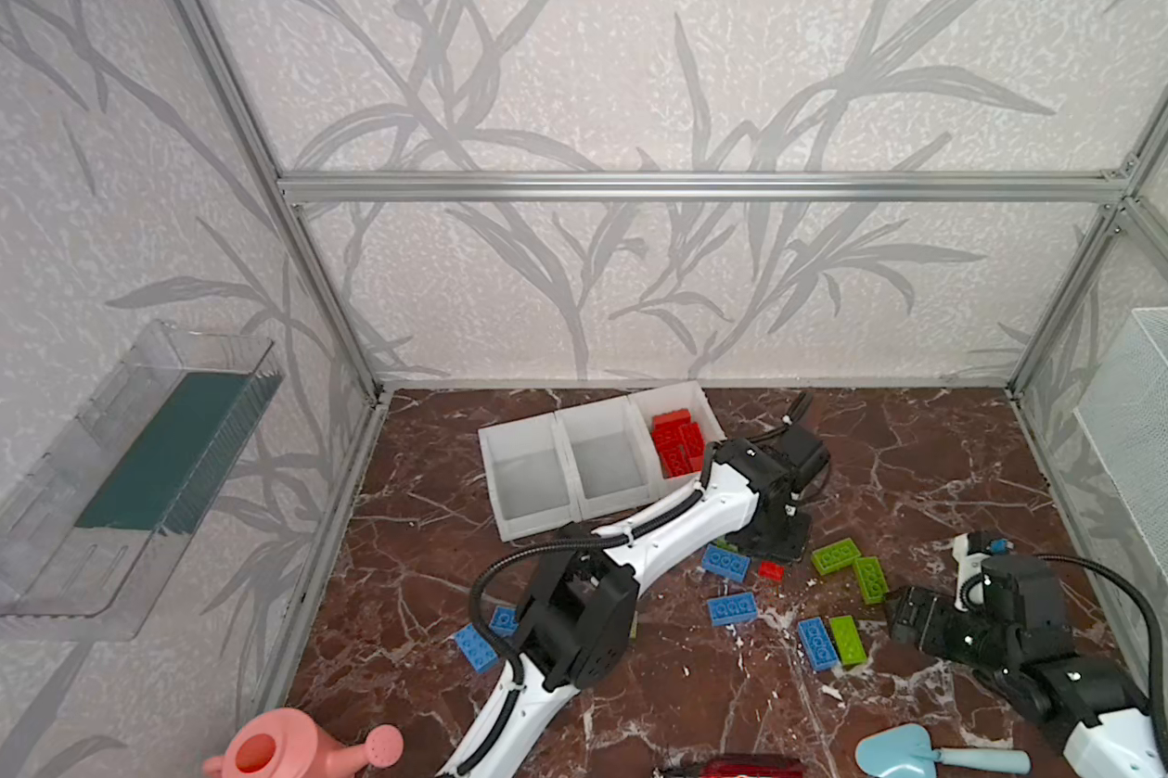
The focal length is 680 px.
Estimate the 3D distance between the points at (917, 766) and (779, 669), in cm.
19.5
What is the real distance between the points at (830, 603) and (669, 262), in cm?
57.4
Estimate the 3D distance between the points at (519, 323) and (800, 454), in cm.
60.4
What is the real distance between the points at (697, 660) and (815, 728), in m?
0.17
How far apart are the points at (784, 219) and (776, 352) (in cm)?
26.5
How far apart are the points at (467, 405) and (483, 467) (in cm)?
23.1
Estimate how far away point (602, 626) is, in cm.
57.4
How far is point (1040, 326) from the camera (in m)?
1.17
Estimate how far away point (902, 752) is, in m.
0.83
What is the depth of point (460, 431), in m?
1.17
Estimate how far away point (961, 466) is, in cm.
111.8
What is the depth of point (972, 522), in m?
1.05
